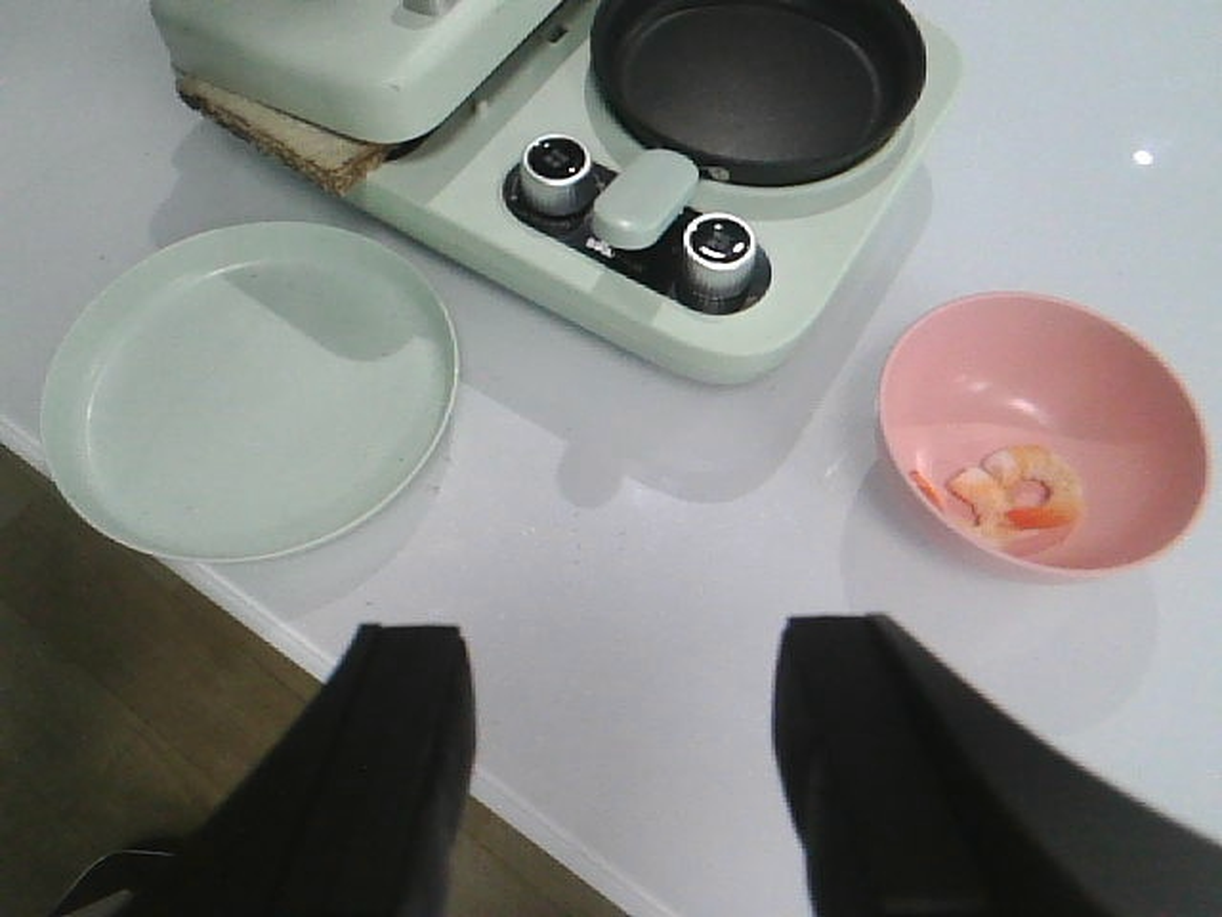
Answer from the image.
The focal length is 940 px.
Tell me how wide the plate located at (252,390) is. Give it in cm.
18.0

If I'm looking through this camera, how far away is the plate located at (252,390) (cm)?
44.6

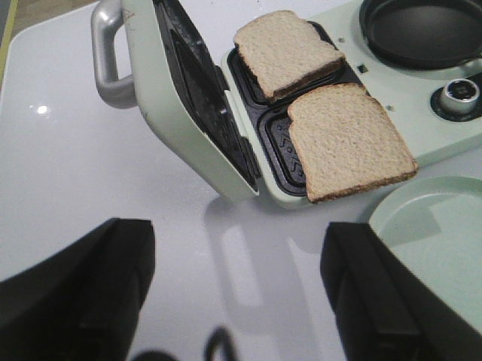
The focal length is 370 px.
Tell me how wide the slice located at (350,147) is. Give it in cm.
10.1

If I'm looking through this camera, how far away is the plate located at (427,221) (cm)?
39.2

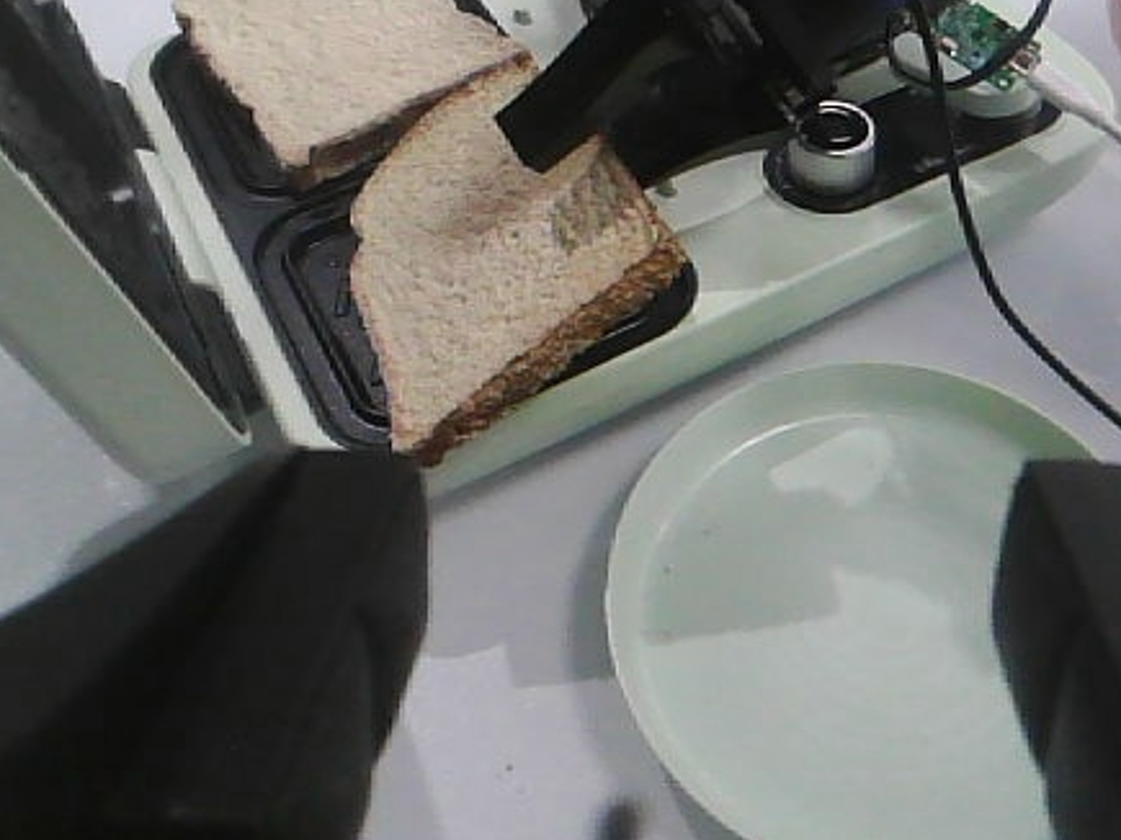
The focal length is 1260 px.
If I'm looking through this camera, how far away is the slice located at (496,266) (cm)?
40.5

